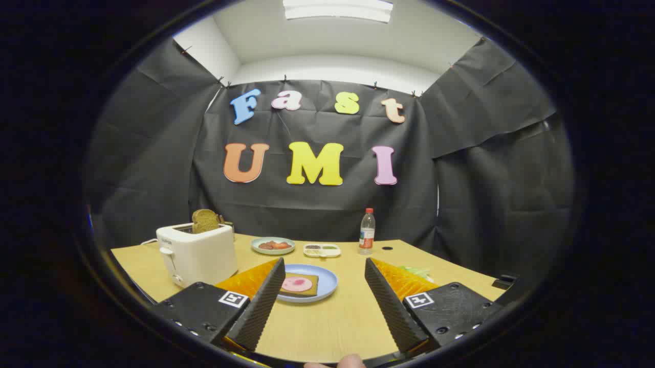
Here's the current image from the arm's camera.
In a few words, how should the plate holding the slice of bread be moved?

Keep it level and steady

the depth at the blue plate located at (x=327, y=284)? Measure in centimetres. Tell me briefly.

Estimated at 36.1 cm.

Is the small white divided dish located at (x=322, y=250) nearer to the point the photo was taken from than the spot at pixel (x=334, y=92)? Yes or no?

Yes.

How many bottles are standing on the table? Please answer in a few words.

One bottle

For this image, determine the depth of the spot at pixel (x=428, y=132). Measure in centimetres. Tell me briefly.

Estimated at 110.1 cm.

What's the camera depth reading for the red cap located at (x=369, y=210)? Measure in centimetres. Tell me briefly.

68.3 cm or so.

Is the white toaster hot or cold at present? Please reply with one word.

Unknown

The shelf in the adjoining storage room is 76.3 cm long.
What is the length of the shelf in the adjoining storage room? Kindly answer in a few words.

76.3 cm

